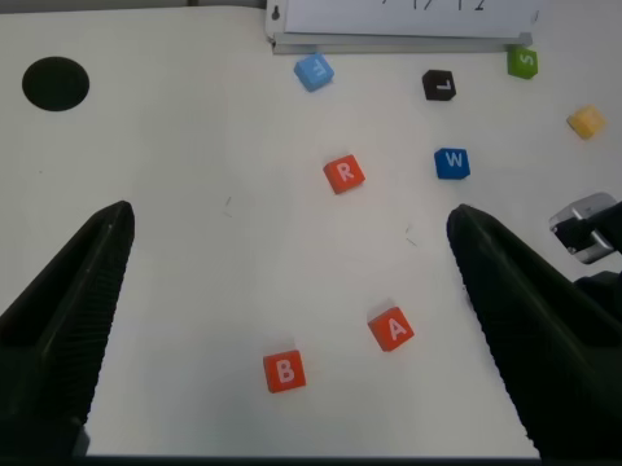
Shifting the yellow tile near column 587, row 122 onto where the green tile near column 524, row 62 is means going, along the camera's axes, 75 mm left, 72 mm up and 2 mm forward.
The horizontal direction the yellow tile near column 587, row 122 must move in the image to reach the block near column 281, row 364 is left.
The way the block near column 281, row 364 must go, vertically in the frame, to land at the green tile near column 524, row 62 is up.
